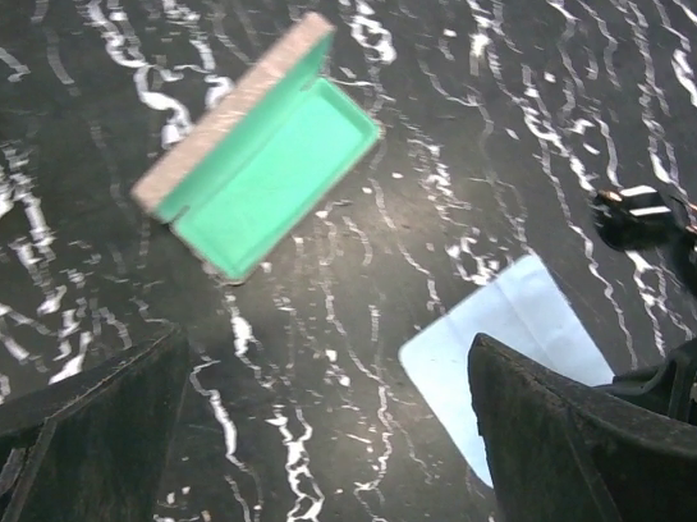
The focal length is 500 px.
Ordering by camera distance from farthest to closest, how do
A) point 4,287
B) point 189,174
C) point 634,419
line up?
point 4,287 > point 189,174 > point 634,419

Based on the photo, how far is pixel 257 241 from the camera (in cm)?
37.0

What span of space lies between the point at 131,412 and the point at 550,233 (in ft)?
1.231

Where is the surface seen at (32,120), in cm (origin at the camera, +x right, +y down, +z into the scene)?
(-23.0, -10.2, 35.6)

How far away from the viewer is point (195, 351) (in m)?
0.361

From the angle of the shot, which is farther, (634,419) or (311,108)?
(311,108)

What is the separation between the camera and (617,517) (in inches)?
2.77

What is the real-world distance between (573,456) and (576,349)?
1.172ft

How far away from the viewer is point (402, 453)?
0.379 metres

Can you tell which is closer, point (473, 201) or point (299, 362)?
point (299, 362)

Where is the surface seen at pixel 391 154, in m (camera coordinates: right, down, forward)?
(0.034, -0.083, 0.396)

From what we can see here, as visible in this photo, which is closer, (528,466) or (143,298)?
(528,466)

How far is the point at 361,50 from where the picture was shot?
0.399m

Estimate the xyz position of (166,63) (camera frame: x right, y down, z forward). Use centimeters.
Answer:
(-13.7, -14.9, 37.5)

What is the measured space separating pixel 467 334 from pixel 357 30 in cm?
25.4

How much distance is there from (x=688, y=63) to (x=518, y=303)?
0.261 m

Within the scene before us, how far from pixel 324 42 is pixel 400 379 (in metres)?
0.244

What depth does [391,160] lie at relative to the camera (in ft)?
1.298

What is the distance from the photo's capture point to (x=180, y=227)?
0.354m

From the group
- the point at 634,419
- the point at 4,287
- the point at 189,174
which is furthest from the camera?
the point at 4,287

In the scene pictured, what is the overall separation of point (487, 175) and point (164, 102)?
256mm

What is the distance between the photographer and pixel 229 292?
0.368 metres

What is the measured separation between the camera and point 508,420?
4.47 inches
